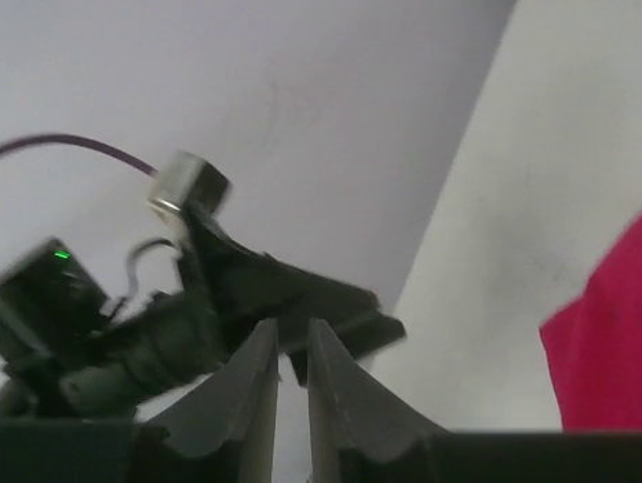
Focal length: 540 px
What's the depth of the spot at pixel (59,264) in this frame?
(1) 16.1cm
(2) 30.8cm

2

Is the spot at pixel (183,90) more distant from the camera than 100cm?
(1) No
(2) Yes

1

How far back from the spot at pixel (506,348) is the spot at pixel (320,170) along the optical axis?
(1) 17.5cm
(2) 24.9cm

2

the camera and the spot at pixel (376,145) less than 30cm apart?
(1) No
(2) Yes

1

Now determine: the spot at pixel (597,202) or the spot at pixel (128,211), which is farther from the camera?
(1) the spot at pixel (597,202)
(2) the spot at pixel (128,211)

2

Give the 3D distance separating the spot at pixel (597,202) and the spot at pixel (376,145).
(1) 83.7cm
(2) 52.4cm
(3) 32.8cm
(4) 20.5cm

3

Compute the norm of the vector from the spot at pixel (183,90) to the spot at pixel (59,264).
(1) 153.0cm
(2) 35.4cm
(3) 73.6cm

2

